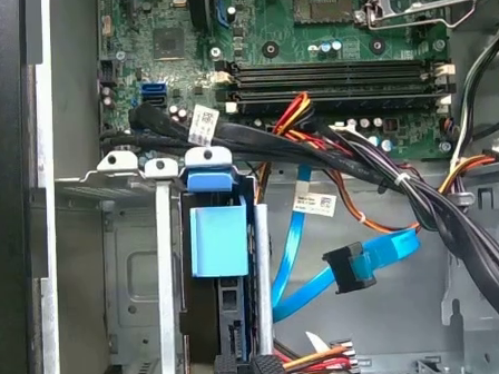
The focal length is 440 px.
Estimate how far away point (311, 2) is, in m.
0.308
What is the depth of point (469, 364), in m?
0.299
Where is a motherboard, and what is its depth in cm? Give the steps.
Location: (233, 23)
Edge pixels: (99, 46), (448, 46)
Size in pixels = 448 - 99 = 349 px
Physical size ≈ 24.4 cm
Depth = focal length · physical size / size in pixels = 440 · 24.4 / 349 = 30.8 cm
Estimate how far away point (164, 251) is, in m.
0.168
